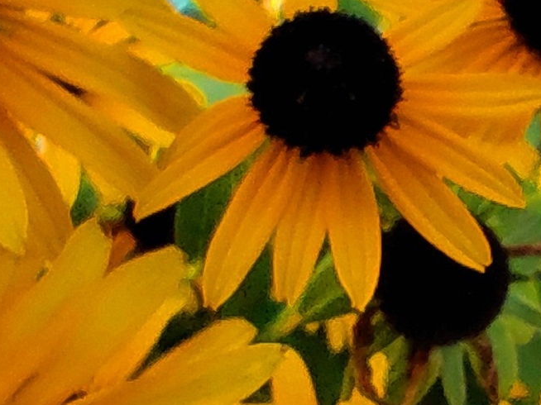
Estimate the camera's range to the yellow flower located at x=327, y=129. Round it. about 17 centimeters
